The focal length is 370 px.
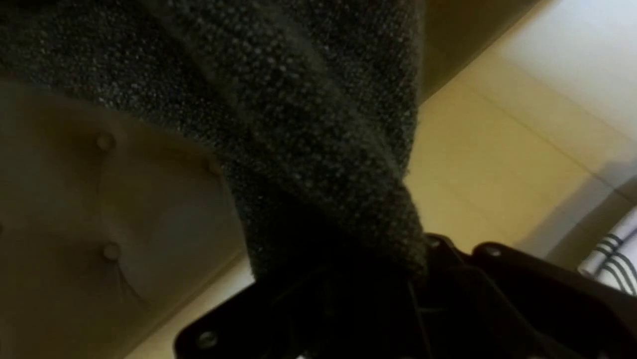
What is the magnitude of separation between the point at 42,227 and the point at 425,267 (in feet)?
1.583

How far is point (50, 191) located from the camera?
0.438 metres

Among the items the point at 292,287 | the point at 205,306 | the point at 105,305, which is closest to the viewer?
the point at 292,287

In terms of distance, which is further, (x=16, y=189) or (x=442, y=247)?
(x=16, y=189)

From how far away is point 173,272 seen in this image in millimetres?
443

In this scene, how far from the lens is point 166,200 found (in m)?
0.442

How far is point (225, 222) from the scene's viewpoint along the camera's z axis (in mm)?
453

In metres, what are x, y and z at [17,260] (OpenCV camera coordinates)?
(-0.348, 0.090, 0.419)

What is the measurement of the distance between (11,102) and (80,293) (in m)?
0.244

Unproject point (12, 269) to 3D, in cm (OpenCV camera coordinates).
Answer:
(-35.1, 9.9, 41.7)

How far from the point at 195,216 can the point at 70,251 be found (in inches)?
5.75

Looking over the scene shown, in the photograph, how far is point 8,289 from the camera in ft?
1.351

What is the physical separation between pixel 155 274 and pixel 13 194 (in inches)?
7.59

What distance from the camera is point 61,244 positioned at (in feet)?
1.403

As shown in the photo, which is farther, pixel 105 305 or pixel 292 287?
pixel 105 305

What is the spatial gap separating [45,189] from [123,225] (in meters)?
0.104

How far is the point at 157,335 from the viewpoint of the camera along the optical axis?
0.480m

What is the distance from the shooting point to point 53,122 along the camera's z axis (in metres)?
0.447

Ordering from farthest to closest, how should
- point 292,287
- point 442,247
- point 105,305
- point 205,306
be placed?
1. point 205,306
2. point 105,305
3. point 442,247
4. point 292,287

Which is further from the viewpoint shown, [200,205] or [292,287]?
[200,205]

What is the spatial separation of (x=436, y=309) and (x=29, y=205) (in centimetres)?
50.4

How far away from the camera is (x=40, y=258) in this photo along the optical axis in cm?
42.2

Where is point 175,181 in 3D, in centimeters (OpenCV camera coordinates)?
(-17.8, 0.0, 44.9)
